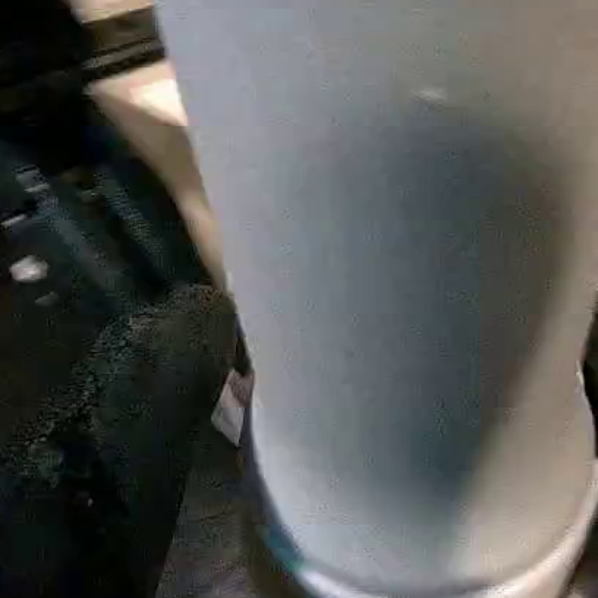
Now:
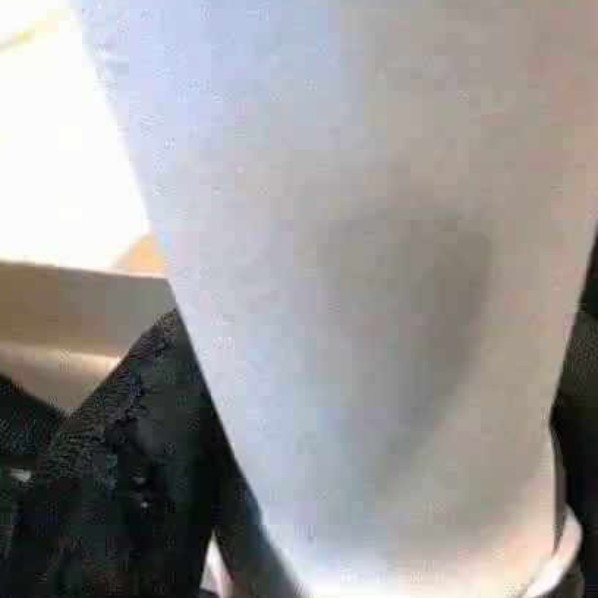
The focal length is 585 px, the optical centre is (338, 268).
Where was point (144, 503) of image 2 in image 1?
on the gripper
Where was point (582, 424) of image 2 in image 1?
on the gripper
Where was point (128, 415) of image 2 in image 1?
on the gripper
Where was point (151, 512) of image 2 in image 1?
on the gripper
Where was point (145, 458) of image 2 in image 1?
on the gripper
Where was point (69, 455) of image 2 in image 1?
on the gripper
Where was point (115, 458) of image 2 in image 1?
on the gripper
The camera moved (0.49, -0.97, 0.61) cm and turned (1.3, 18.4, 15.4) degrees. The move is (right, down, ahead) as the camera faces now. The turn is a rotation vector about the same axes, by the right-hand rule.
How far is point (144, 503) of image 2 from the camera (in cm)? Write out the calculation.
Same point in image 1: it moves with the camera, so can't triangulate
Depth by eye ≈ 7.0 cm
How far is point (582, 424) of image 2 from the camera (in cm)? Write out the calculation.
Same point in image 1: it moves with the camera, so can't triangulate
Depth by eye ≈ 8.0 cm
